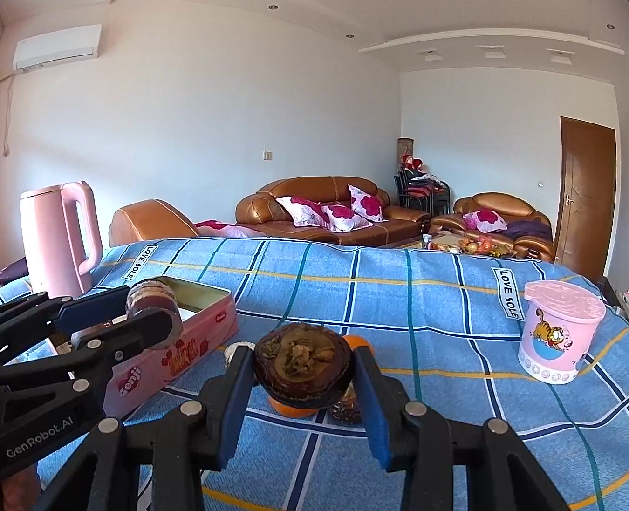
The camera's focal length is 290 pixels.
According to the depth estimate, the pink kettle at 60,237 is 35.6 centimeters from the camera.
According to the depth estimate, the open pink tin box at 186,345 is 24.4 centimeters from the camera.
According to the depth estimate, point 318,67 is 294.5 centimeters from the camera.
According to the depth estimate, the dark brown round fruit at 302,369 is 10.1 centimeters from the camera.
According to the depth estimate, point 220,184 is 252.1 centimeters from the camera.
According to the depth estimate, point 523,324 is 29.5 centimeters from the camera.
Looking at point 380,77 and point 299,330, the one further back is point 380,77.
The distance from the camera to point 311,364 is 10.2 centimeters.
